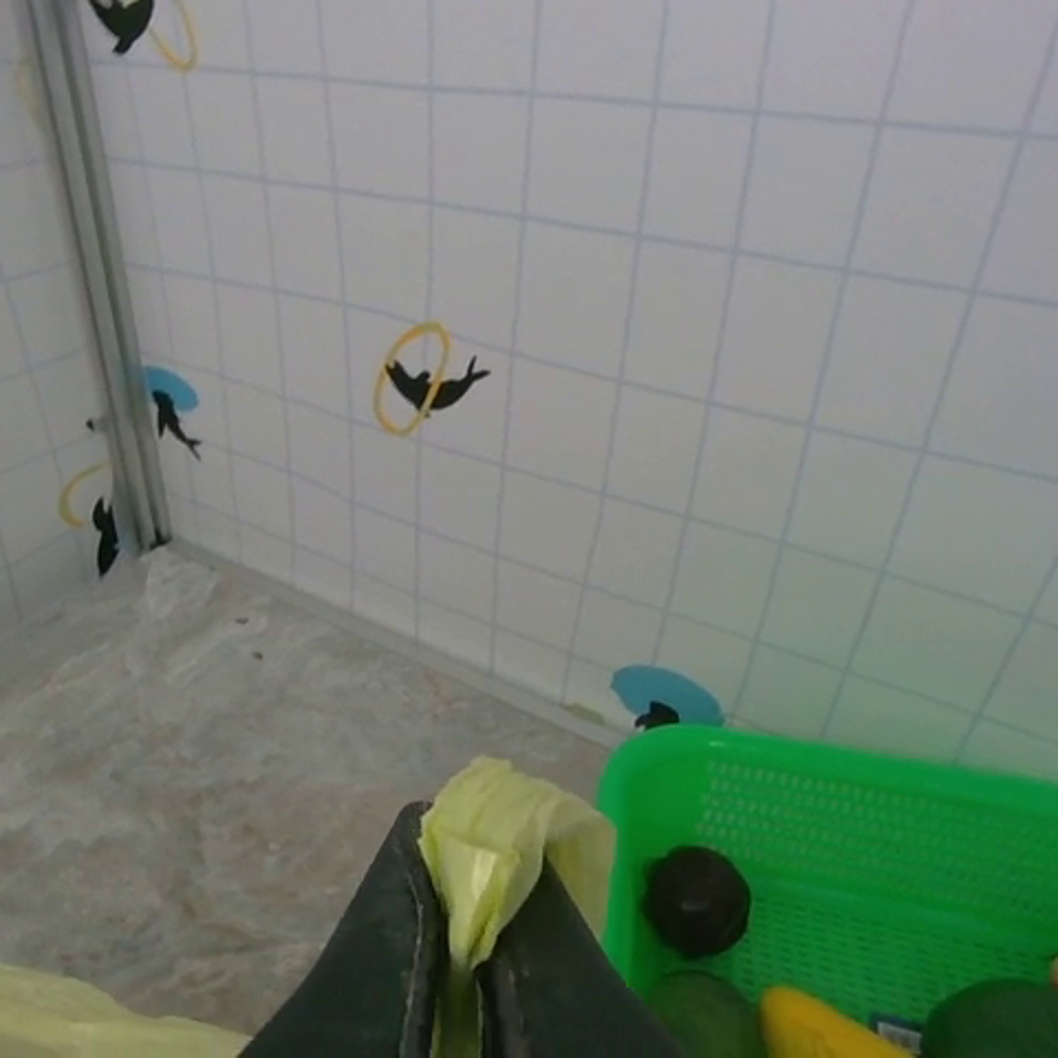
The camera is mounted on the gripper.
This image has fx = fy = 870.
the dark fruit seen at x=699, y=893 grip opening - 59 millimeters
